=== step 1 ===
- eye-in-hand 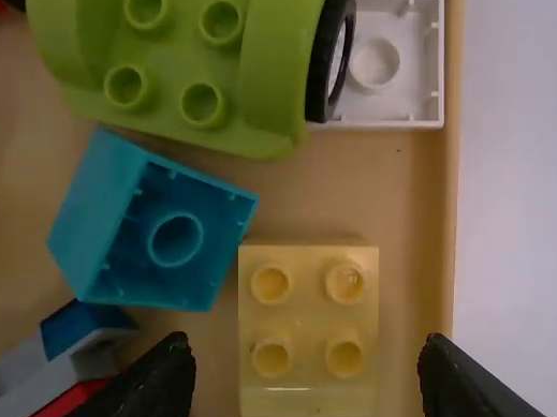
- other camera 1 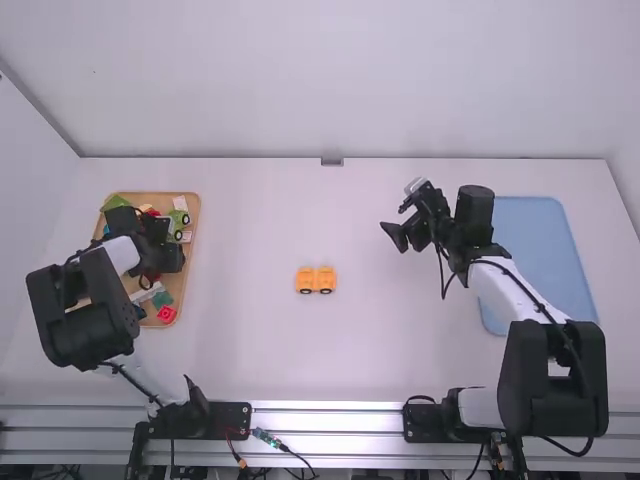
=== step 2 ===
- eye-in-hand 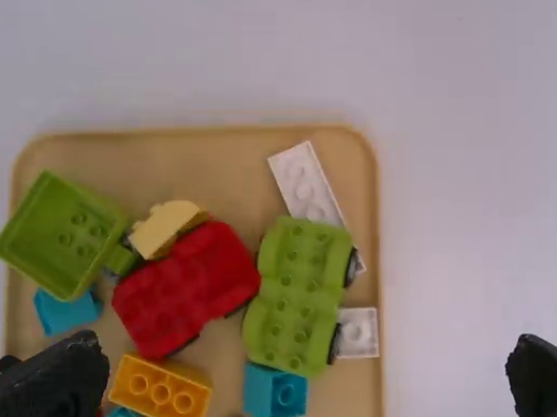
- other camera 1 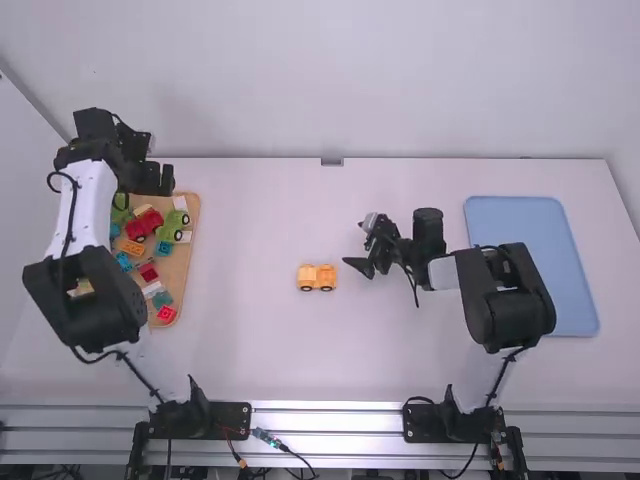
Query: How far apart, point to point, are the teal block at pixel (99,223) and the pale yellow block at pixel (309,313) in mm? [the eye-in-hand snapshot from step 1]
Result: Looks like 49 millimetres.
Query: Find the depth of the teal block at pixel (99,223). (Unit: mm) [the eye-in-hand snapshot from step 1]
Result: 88 millimetres from the camera.
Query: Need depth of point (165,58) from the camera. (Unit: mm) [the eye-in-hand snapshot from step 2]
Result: Around 319 millimetres.
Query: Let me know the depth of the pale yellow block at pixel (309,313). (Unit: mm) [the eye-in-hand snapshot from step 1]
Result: 96 millimetres or so.
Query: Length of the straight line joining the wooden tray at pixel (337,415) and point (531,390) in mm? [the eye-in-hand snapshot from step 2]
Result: The distance is about 221 millimetres.
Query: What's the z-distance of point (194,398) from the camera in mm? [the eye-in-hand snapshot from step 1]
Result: Maybe 117 millimetres.
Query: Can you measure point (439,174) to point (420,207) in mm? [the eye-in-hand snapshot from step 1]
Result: roughly 10 millimetres
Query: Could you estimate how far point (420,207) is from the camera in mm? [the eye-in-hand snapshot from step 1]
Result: Around 110 millimetres.
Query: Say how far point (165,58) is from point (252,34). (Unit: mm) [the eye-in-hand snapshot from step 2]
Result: Roughly 68 millimetres in a straight line.
